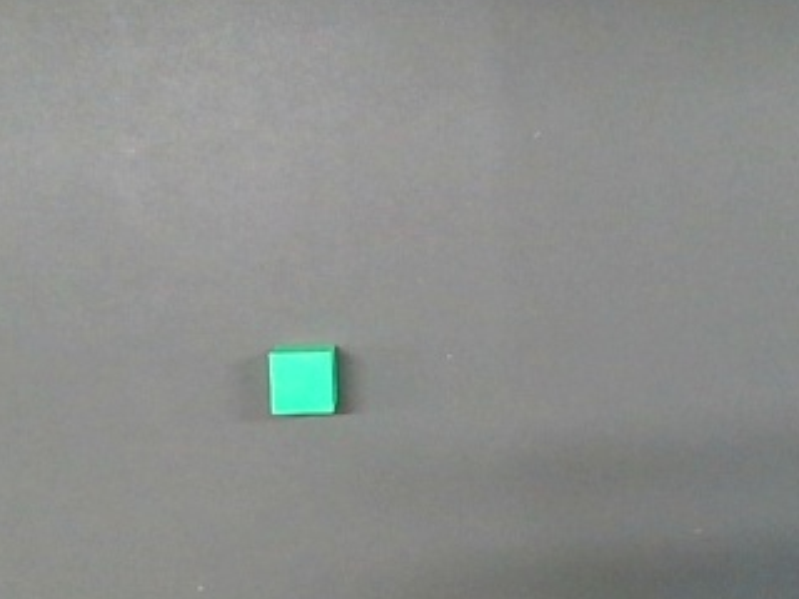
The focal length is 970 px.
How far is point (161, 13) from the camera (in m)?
0.543
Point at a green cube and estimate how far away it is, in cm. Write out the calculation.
Pixel: (300, 368)
Opposite edges: (302, 348), (302, 415)
Span in pixels = 415 - 348 = 67 px
Real span ≈ 3.9 cm
Depth = focal length × real span / span in pixels = 970 × 3.9 / 67 = 56.5 cm
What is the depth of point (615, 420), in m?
0.579
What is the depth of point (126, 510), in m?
0.595
